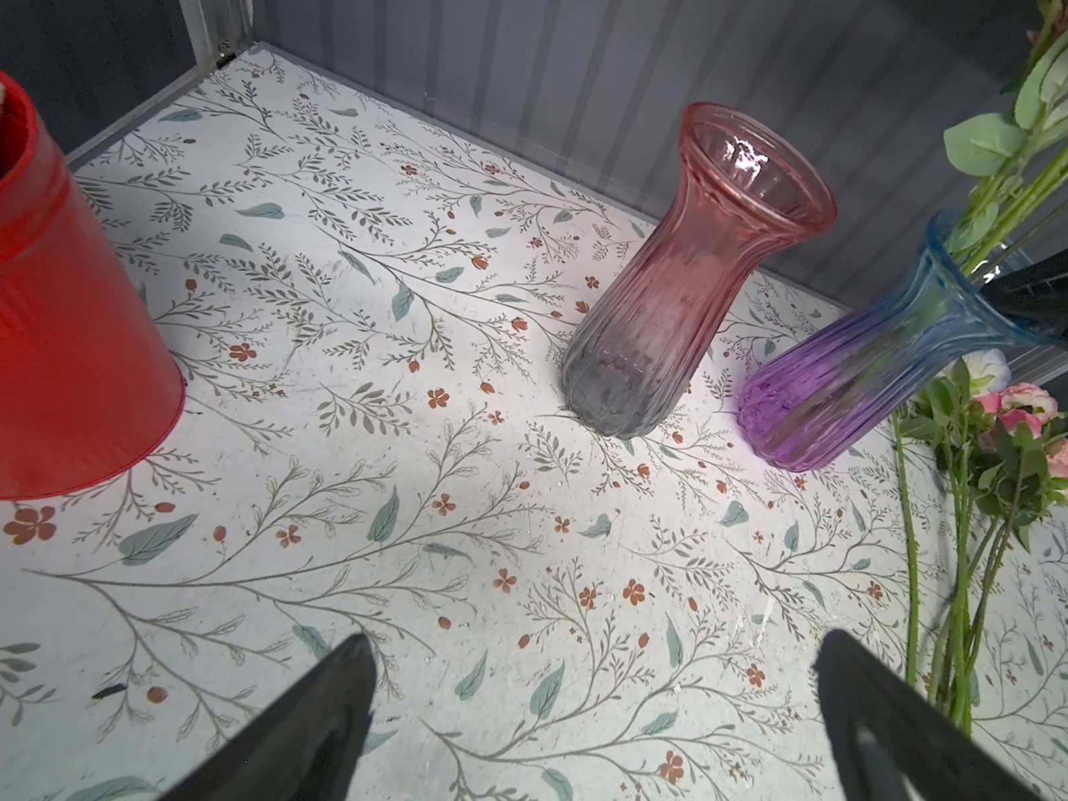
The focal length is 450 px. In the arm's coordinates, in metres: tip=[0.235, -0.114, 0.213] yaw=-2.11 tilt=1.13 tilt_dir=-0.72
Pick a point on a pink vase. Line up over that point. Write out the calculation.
Pink vase: at (753, 204)
Spot straight below the gripper: (457, 718)
Gap right in the image ≈ 0.078 m
Gap up in the image ≈ 0.183 m
Image right, in the arm's axes = (cos(yaw), sin(yaw)) = (cos(-2.11), sin(-2.11)) = (-0.513, -0.858)
Image up, in the arm's axes = (-sin(yaw), cos(yaw)) = (0.858, -0.513)
Move = gap right × image right + gap up × image up = 0.078 × (-0.513, -0.858) + 0.183 × (0.858, -0.513) = (0.117, -0.161) m
Goal = tip + move = (0.235, -0.114) + (0.117, -0.161) = (0.352, -0.275) m
Length of the move = √(0.117² + (-0.161)²) = 0.199 m
Lined up already (within 0.02 m)? 0.199 ≥ 0.02, so no
